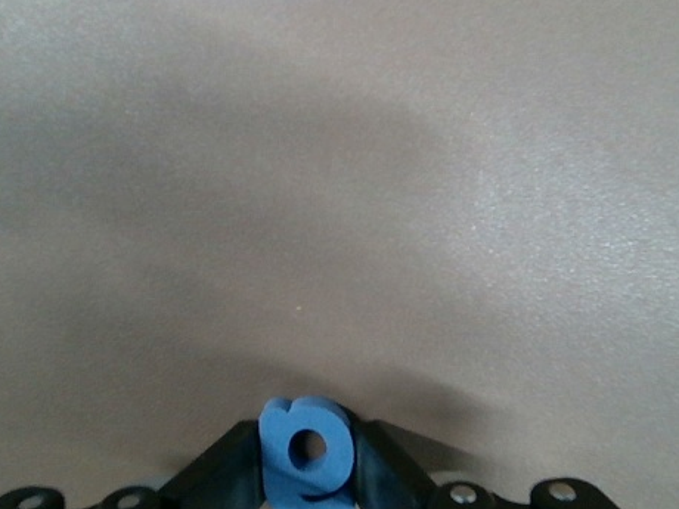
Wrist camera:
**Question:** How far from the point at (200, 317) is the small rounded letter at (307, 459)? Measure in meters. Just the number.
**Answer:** 0.046

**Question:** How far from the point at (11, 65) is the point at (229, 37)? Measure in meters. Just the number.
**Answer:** 0.056

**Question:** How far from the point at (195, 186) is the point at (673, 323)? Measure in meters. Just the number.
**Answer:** 0.128

